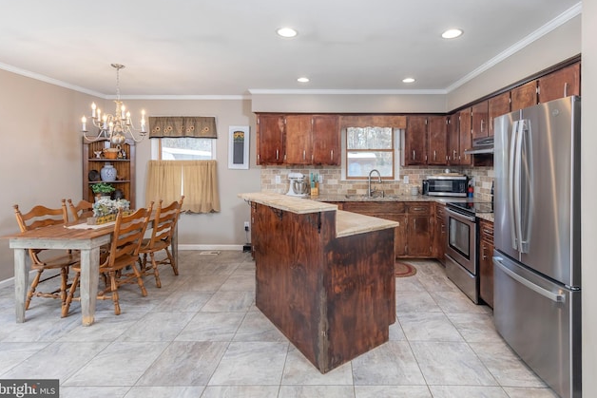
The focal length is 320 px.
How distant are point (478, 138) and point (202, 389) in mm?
3812

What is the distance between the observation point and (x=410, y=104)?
4763 millimetres

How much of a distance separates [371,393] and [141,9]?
9.97ft

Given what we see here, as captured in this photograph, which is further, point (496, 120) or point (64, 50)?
point (64, 50)

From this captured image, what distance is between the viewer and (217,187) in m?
5.24

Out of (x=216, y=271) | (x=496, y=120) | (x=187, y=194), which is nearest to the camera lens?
(x=496, y=120)

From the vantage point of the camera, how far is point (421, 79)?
417cm

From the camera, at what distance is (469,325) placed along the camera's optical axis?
269 cm

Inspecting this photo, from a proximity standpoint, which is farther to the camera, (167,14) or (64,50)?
(64,50)

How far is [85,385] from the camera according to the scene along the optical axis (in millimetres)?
1930

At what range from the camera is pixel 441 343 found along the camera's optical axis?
2.41m

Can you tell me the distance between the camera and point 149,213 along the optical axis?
3189 millimetres

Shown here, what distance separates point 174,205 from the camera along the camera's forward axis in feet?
12.6

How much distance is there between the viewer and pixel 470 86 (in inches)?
159

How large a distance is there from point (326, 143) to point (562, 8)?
2884 millimetres

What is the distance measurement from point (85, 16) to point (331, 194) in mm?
3671

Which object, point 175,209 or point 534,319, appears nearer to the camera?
point 534,319

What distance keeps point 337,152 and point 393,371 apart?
127 inches

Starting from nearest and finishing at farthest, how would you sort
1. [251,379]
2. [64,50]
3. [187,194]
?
[251,379] < [64,50] < [187,194]

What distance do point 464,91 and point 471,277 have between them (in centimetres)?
243

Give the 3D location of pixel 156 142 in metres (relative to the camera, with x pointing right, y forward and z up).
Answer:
(-2.31, 5.25, 0.91)

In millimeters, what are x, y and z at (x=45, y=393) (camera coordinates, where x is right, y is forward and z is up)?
(-1477, 1881, -1136)

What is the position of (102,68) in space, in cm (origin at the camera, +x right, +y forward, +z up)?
(-231, 379, 154)
